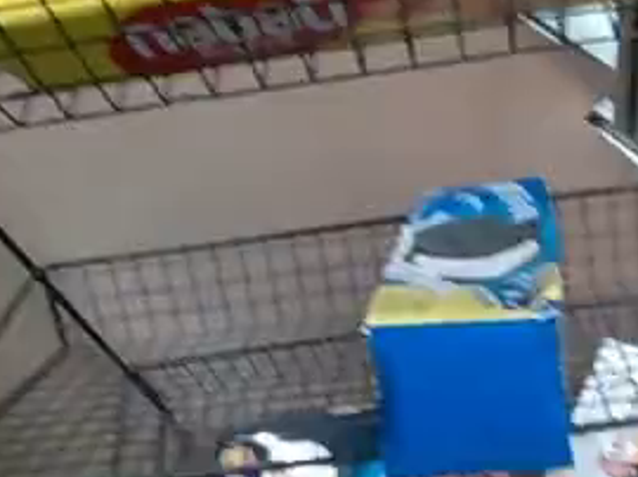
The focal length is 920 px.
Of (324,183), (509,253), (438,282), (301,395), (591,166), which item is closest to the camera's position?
(438,282)

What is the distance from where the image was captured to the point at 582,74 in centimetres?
68.5

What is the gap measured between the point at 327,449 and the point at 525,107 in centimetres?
32.1

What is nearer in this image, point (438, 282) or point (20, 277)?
point (438, 282)

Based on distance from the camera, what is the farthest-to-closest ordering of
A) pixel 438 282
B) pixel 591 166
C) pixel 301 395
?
1. pixel 591 166
2. pixel 301 395
3. pixel 438 282

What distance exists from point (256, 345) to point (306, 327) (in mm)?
35

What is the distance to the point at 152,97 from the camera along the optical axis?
0.771 m

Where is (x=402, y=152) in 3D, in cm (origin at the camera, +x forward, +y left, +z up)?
(68.2, -6.3, 6.3)

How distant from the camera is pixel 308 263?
0.644m

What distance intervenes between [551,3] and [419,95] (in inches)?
19.43

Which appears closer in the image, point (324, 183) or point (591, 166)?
point (591, 166)

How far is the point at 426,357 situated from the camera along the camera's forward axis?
0.867ft

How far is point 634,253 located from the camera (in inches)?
23.10

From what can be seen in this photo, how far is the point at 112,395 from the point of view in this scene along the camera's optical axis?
2.031 ft

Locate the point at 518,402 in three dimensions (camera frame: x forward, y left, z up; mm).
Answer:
(263, -59, -48)

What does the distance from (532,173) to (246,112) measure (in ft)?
0.764

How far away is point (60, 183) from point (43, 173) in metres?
0.018

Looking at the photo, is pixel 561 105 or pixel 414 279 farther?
pixel 561 105

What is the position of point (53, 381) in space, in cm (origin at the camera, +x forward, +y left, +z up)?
(63.7, 17.4, -9.6)

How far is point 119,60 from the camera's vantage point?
23.6 cm

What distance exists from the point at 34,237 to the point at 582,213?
400 mm

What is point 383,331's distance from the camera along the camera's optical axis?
10.45 inches

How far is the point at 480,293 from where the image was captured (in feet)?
0.915
